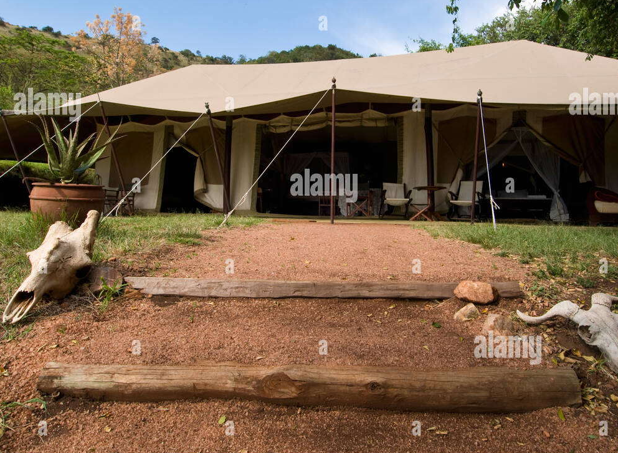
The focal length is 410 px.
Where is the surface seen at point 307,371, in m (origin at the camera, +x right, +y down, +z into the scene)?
(-0.01, 0.74, 2.13)

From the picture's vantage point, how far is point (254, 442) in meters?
1.90

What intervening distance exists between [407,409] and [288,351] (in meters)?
0.73

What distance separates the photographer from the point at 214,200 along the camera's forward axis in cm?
914

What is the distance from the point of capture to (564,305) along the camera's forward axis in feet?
8.41

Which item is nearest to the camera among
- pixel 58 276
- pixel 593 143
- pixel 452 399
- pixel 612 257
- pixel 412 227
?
pixel 452 399

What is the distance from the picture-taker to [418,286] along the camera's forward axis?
299 centimetres

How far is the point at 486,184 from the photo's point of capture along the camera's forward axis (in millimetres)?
8760

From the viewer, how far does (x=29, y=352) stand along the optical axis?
2446mm

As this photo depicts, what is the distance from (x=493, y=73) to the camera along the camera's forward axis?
7.75 meters

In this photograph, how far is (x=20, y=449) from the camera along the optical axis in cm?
190

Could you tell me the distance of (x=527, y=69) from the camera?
7.73 meters

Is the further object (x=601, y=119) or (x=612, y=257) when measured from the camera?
(x=601, y=119)

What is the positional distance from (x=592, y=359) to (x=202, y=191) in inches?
319

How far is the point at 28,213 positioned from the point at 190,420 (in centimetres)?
608

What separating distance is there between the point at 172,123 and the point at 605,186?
899 centimetres

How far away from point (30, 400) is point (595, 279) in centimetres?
375

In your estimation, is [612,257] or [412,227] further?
[412,227]

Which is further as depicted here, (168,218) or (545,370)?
(168,218)

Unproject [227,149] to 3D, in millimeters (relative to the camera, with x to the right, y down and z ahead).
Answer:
(-1667, -1600, 8488)

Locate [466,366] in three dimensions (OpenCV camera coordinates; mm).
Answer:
(871, 769, 2257)

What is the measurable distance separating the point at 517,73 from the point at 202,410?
320 inches

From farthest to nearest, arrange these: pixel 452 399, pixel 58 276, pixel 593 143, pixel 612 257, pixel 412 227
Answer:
pixel 593 143 → pixel 412 227 → pixel 612 257 → pixel 58 276 → pixel 452 399
